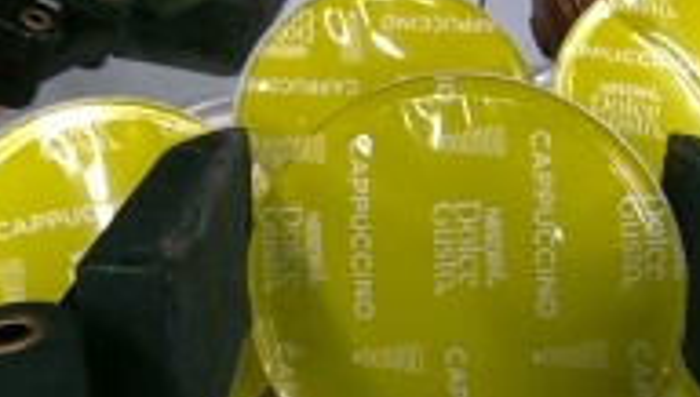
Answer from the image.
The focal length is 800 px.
Not the pixel distance, the real one: how far is the surface at (698, 78) from the yellow-lidded cappuccino capsule at (464, 289)?
about 6.3 centimeters

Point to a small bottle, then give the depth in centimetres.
I can't see the small bottle here.

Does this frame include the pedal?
no

